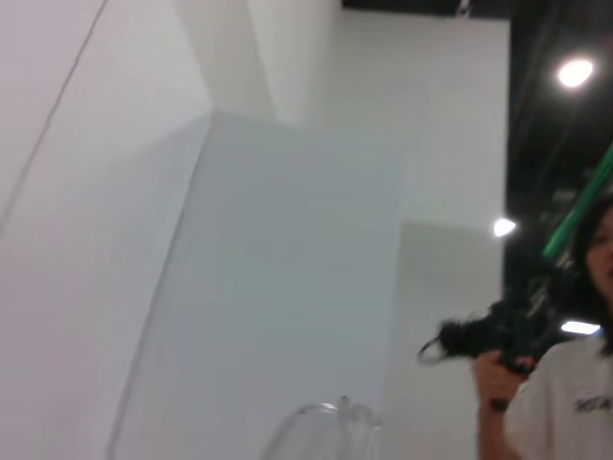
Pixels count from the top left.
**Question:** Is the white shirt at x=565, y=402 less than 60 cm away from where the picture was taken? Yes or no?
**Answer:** No

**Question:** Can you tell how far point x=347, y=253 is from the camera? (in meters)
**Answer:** Approximately 1.032 m

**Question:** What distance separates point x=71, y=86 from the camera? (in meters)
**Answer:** Approximately 0.674 m

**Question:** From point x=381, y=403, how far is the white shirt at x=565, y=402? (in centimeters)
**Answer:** Approximately 46.4 cm

